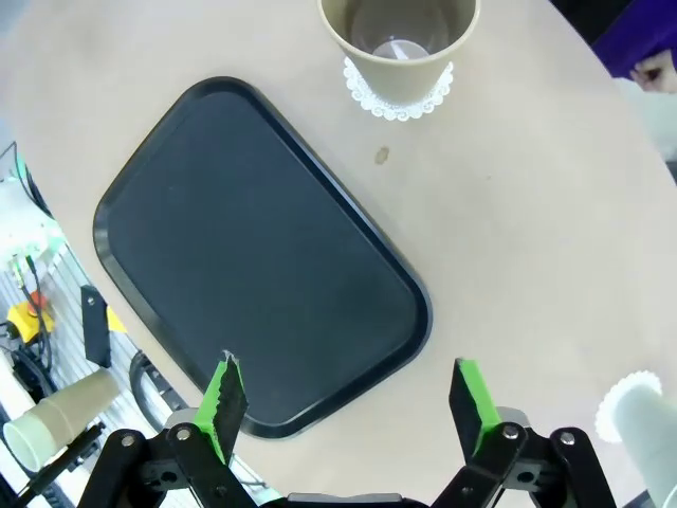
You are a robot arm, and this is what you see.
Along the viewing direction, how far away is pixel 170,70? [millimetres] Estimated at 341 millimetres.
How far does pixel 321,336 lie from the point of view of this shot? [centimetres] Its depth is about 36.8 centimetres.
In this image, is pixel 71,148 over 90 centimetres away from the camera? No.
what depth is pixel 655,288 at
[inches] 12.1 inches.
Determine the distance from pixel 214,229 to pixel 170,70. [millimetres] Close to 179 millimetres.
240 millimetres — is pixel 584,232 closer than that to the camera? No.
